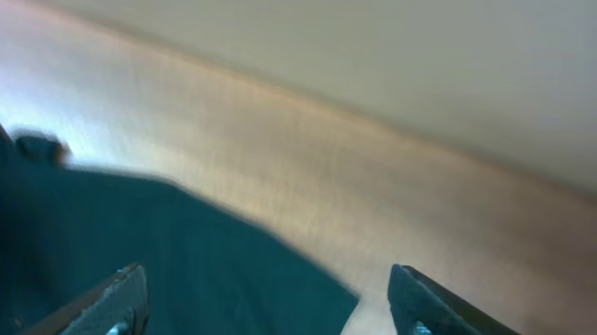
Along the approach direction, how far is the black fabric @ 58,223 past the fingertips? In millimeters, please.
around 192 millimeters
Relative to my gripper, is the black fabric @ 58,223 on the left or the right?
left
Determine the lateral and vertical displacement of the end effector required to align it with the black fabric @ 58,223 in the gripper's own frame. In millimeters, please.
219 millimeters to the left; 118 millimeters down
